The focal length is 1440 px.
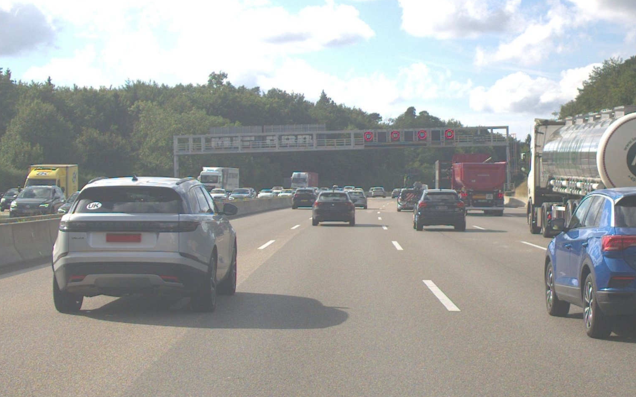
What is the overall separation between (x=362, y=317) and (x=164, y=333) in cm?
311

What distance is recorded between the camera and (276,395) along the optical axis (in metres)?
10.7

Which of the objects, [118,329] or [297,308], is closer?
[118,329]

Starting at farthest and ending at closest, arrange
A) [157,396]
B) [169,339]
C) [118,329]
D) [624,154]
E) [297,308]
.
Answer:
[624,154], [297,308], [118,329], [169,339], [157,396]

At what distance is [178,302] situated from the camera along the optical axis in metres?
15.8

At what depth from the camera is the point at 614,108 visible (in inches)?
1560

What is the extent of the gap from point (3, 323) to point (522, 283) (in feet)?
32.4

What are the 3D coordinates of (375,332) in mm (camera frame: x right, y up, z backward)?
(614, -1423, -15302)

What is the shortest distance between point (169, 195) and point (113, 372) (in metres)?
3.97

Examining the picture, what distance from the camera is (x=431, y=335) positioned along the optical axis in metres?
14.9

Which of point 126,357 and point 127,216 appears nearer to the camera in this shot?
point 126,357

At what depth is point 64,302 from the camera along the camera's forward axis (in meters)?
15.9

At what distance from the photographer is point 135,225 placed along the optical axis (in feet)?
49.8

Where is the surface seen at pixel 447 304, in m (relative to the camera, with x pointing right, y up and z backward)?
(1.71, -1.39, -18.89)

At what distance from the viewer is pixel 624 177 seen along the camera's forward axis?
34.6m

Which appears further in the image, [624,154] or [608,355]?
[624,154]

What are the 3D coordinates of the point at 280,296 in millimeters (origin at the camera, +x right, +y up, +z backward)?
(-529, -1360, -20156)

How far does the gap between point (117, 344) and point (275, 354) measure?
1768 mm

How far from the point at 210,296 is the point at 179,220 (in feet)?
4.22

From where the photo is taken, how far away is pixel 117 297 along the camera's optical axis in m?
15.4

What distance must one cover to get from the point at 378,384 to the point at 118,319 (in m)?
6.01

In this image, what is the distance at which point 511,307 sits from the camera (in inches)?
731

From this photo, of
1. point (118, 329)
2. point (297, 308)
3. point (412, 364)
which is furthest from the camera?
point (297, 308)
